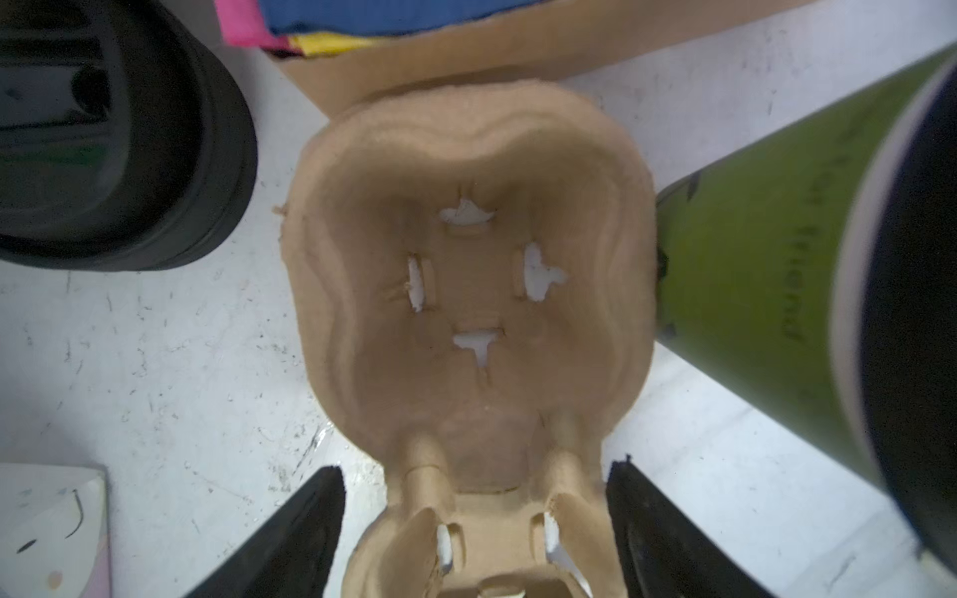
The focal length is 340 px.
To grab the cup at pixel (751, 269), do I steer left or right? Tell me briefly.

Should be right.

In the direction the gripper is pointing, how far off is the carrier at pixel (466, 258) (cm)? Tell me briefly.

Still 6.1 cm.

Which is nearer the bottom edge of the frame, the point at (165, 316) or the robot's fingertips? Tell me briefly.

The robot's fingertips are closer to the bottom edge than the point at (165, 316).

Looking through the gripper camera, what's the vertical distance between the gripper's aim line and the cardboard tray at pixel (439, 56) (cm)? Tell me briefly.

Nudge it 10.1 cm up.

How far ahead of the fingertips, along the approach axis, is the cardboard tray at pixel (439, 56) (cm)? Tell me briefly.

Something like 4.6 cm.

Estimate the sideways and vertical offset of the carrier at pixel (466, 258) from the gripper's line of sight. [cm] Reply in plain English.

0.3 cm to the left and 4.0 cm up in the gripper's frame.

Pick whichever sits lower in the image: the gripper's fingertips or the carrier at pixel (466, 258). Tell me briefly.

The gripper's fingertips are lower in the image.

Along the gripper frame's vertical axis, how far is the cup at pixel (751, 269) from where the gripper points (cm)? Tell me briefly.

Should be 6.3 cm up.

